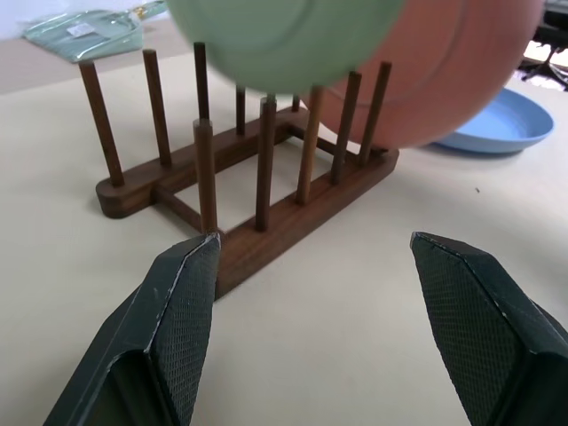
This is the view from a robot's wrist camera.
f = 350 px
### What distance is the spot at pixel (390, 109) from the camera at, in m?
Somewhere near 0.243 metres.

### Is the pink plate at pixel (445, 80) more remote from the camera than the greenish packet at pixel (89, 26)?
No.

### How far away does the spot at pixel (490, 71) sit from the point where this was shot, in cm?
Somewhere near 20.9 centimetres.

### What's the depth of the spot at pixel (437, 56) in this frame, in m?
Maybe 0.211 metres.

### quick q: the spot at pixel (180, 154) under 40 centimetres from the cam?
Yes.

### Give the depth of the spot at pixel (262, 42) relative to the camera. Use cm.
19.7 centimetres or so.

